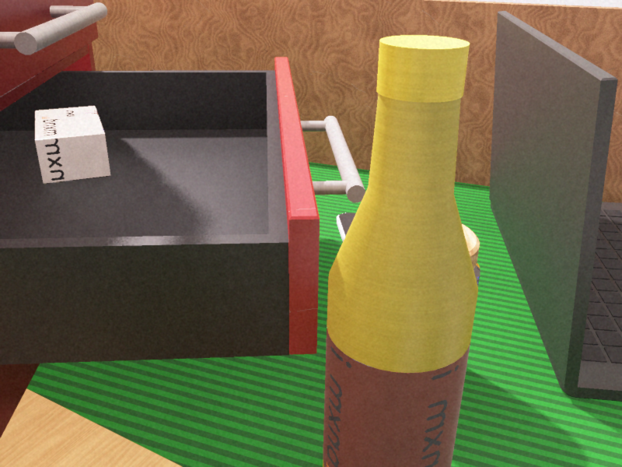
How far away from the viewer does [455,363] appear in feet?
0.770

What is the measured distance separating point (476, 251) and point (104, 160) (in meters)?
0.274

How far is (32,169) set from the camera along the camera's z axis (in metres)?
0.464

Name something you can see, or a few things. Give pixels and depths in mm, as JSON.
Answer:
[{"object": "box", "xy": [71, 145], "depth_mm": 432}, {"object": "bottle", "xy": [403, 275], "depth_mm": 216}]

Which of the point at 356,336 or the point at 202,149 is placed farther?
the point at 202,149

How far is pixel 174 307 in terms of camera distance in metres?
0.251

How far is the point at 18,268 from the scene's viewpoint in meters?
0.239

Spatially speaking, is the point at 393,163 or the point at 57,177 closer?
the point at 393,163

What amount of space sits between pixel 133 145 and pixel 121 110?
2.14 inches

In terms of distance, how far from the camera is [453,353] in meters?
0.232

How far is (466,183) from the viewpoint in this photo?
2.380 ft

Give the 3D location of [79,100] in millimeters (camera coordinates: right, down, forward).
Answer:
(-209, -121, 546)

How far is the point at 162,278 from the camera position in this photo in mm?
245

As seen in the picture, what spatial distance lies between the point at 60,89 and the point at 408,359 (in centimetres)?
44.5

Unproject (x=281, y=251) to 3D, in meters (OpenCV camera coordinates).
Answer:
(-0.012, 0.007, 0.243)

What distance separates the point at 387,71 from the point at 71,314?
0.159 m

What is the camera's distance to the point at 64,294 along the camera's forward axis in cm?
24.5

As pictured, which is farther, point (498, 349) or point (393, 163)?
point (498, 349)
